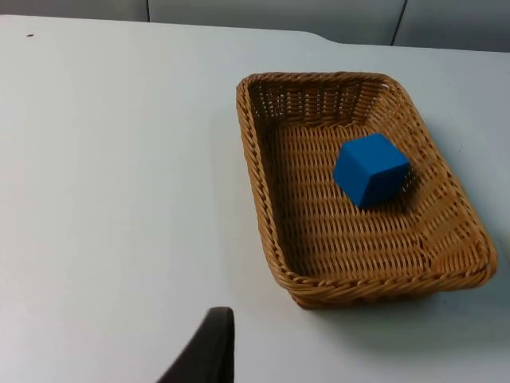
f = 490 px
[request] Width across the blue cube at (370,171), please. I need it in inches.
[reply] 3.1 in
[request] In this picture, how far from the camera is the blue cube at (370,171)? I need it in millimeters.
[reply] 482 mm
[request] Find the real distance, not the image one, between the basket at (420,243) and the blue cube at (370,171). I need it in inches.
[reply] 3.6 in
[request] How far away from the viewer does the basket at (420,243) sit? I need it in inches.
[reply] 19.6 in
